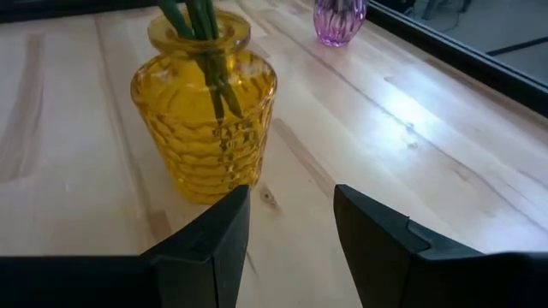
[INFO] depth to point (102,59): 288 mm
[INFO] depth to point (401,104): 259 mm
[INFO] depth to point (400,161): 209 mm
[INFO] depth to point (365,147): 217 mm
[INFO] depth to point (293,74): 287 mm
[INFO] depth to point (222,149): 136 mm
